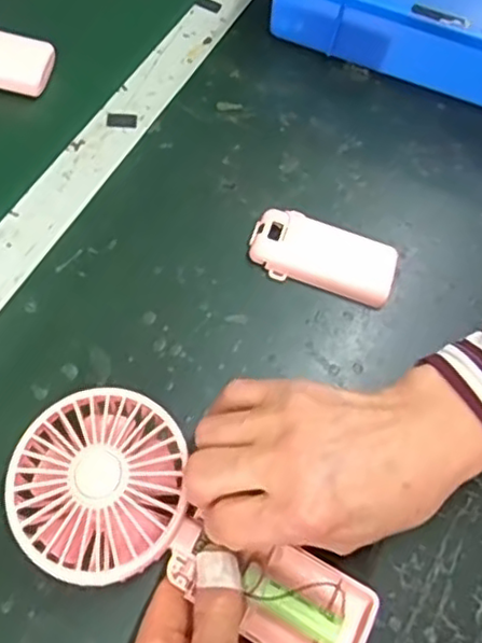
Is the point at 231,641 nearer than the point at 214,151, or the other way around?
the point at 231,641

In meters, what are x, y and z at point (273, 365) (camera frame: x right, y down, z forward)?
(0.019, 0.024, 0.432)

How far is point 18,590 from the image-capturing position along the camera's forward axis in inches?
14.57

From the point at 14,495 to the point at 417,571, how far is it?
21.3cm

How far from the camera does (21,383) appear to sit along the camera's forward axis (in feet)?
1.343

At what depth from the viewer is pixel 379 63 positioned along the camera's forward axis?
1.722ft

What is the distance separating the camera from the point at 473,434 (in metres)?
0.322

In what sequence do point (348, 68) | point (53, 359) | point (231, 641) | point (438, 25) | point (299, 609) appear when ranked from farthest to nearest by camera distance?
point (348, 68) > point (438, 25) > point (53, 359) > point (299, 609) > point (231, 641)

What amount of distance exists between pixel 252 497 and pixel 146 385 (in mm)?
123

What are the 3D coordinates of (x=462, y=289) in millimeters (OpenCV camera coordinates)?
(148, -24, 468)

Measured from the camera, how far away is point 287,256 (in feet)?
1.464

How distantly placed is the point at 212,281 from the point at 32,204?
13.4 cm

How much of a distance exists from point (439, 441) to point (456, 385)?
1.10 inches

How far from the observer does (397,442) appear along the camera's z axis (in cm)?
32.0

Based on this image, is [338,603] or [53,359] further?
[53,359]

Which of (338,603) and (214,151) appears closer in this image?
(338,603)

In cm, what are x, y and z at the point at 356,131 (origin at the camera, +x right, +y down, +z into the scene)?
(8.9, -14.6, 51.1)

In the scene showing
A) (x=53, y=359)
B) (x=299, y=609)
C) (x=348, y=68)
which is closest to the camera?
(x=299, y=609)

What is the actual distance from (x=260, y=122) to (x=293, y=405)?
25.7 centimetres

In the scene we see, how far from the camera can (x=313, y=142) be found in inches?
19.76

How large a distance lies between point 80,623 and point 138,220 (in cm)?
23.2

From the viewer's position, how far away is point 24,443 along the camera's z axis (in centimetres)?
35.7

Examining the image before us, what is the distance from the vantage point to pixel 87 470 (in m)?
0.351
